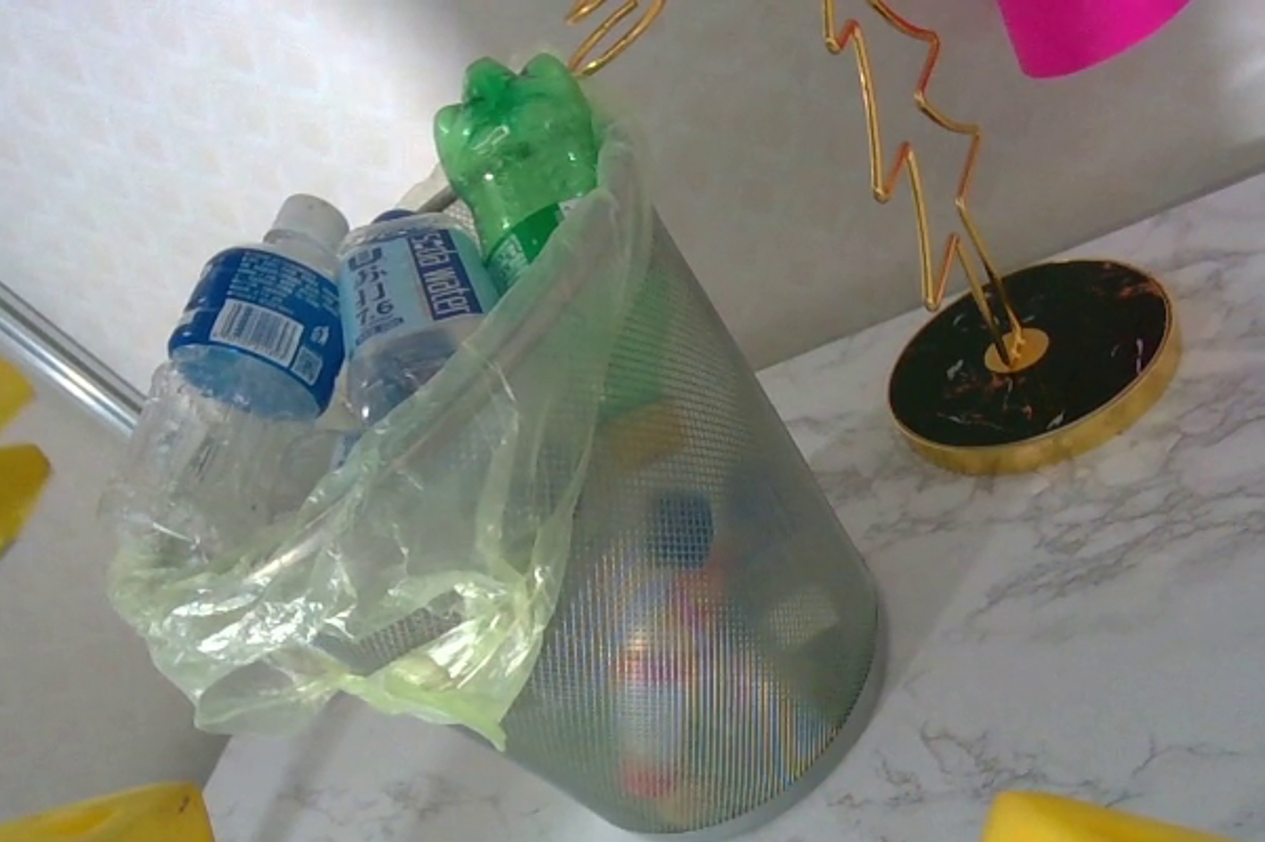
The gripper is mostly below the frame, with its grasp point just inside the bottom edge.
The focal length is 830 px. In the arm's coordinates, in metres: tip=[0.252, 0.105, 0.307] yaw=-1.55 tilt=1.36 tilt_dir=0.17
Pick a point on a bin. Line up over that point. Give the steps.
Bin: at (697, 611)
Going straight down, the gripper lands: below the picture
Gap right in the picture ≈ -0.054 m
Gap up in the picture ≈ 0.174 m
Picture right, in the arm's axes = (cos(yaw), sin(yaw)) = (cos(-1.55), sin(-1.55)) = (0.021, -1.000)
Picture up, in the arm's axes = (-sin(yaw), cos(yaw)) = (1.000, 0.021)
Move = gap right × picture right + gap up × picture up = -0.054 × (0.021, -1.000) + 0.174 × (1.000, 0.021) = (0.173, 0.058) m
Target = tip + move = (0.252, 0.105) + (0.173, 0.058) = (0.425, 0.163) m
Length of the move = √(0.173² + 0.058²) = 0.182 m
Lined up before the move (within 0.02 m)? 0.182 ≥ 0.02, so no
